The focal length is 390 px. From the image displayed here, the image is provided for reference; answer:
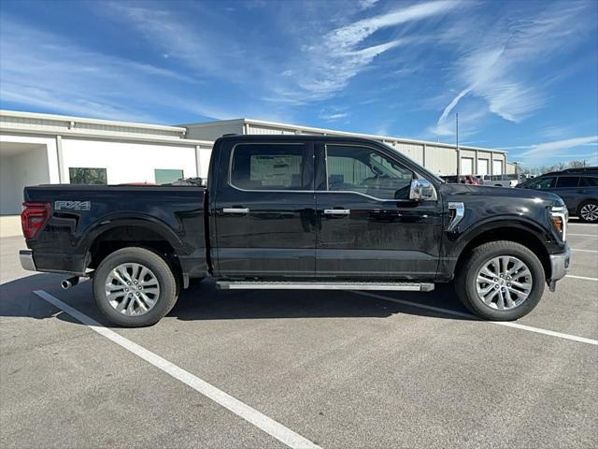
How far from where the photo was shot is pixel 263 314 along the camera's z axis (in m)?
4.63

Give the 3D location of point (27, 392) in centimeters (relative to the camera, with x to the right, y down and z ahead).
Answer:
(-210, 130, 298)

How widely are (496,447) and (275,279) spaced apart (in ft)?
8.55

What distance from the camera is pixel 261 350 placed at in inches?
143

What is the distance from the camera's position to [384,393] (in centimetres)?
289

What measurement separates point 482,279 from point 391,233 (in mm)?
1139

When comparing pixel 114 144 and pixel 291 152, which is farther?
pixel 114 144

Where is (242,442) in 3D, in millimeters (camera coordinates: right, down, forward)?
(-347, 1340, 2367)

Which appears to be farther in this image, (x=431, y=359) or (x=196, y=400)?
(x=431, y=359)

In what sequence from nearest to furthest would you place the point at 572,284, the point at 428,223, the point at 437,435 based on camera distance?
1. the point at 437,435
2. the point at 428,223
3. the point at 572,284

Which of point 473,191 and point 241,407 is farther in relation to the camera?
point 473,191

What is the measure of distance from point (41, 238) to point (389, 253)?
3866mm

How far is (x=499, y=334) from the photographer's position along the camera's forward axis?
12.9ft

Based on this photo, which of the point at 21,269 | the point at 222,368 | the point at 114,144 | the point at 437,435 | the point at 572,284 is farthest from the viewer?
the point at 114,144

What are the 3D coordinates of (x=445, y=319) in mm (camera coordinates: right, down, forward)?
(1662, 1078, 4379)

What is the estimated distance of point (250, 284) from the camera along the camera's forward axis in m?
4.19

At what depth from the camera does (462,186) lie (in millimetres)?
4324

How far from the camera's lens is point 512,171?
71.1 metres

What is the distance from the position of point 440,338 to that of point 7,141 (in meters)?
20.5

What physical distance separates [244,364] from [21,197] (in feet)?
86.7

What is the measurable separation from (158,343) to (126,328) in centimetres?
67

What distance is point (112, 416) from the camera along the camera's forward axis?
104 inches

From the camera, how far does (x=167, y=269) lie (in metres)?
4.27
